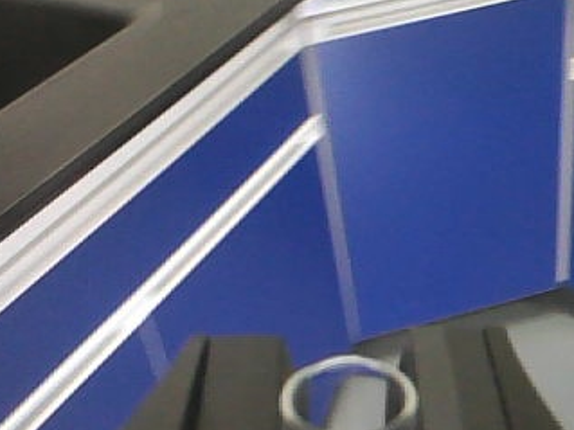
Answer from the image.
lens-to-spot at x=256, y=189 distance: 1.132 meters
estimated depth of the spot at x=249, y=249: 1.156 meters
sensor-to-spot at x=220, y=63 distance: 0.981 meters
the spot at x=188, y=155 camera range: 0.999 meters
viewer distance to the spot at x=60, y=4: 1.122 meters
the spot at x=60, y=4 ↔ the spot at x=80, y=108 distance: 0.276 meters
